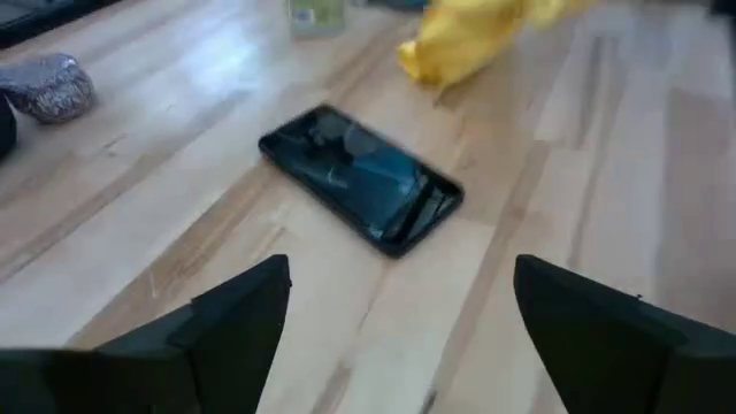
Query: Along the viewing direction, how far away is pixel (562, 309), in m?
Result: 0.08 m or so.
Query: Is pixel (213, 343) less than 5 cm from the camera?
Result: no
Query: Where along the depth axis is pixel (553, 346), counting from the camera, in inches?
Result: 3 in, roughly.
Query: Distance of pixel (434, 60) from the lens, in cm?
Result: Close to 35 cm.
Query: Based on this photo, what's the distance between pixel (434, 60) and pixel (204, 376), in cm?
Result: Straight line: 34 cm.
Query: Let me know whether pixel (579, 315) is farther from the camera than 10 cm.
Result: no
